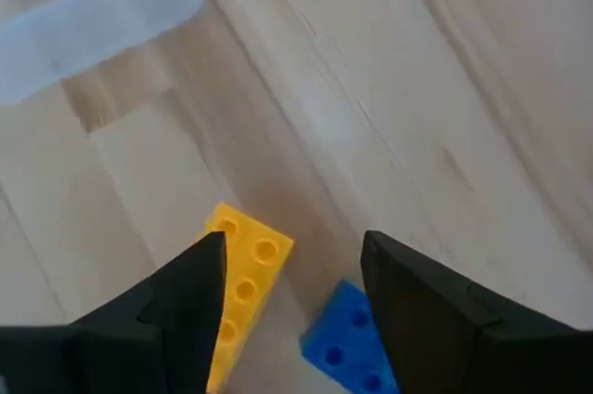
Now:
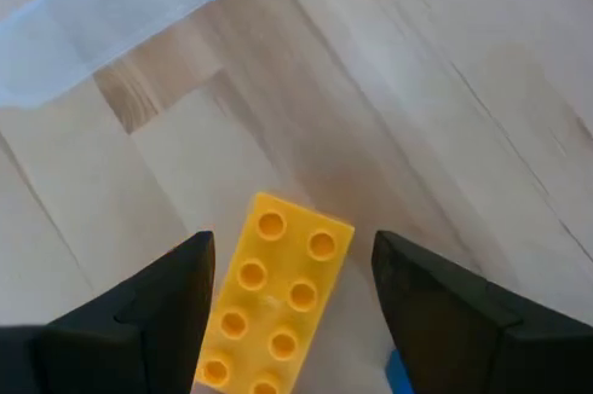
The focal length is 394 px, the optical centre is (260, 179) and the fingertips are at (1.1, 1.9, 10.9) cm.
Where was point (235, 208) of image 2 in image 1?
[182, 214]
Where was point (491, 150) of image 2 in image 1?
[385, 171]
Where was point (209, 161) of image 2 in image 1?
[158, 166]
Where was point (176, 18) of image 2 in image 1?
[138, 41]
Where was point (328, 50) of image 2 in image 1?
[262, 83]
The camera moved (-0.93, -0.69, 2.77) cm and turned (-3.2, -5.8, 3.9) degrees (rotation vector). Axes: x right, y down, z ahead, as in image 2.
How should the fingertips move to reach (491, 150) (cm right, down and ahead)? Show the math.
Same point in image 1: (385, 171)
Lens distortion: small
With the camera's turn undone = (385, 171) rotated by (3.2, 5.8, -3.9) degrees = (429, 138)
Parallax in x = 429 - 491 = -62 px
Pixels from centre = 429 - 260 = 169 px
Depth = (focal length · move right - pixels from centre · move ahead) / parallax = (394 · (-0.93) - 169 · 2.77) / (-62) = (-366.42 - 468.13) / (-62) = -834.55 / (-62) = 13.5 cm
Right of the camera = (x - centre x) · depth / focal length = (491 - 260) · 13.5 / 394 = 7.9 cm
Down from the camera = (y - centre y) · depth / focal length = (150 - 179) · 13.5 / 394 = -1.0 cm
Offset = (right, down, depth) - fingertips = (7.9, -1.0, 13.5) - (1.1, 1.9, 10.9) = (6.8, -2.9, 2.6) cm
Between the fingers? no
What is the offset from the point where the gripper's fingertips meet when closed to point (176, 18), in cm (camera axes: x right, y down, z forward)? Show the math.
Same point in image 1: (138, 41)
Lens distortion: small
With the camera's turn undone = (138, 41) rotated by (3.2, 5.8, -3.9) degrees = (169, 27)
Parallax in y = 27 - 18 = 9 px, too small to triangulate
Estimated depth ≈ 14.5 cm
Right of the camera = (x - centre x) · depth / focal length = (176 - 260) · 14.5 / 394 = -3.1 cm
Down from the camera = (y - centre y) · depth / focal length = (18 - 179) · 14.5 / 394 = -5.9 cm
Offset = (right, down, depth) - fingertips = (-3.1, -5.9, 14.5) - (1.1, 1.9, 10.9) = (-4.2, -7.8, 3.6) cm
Between the fingers? no
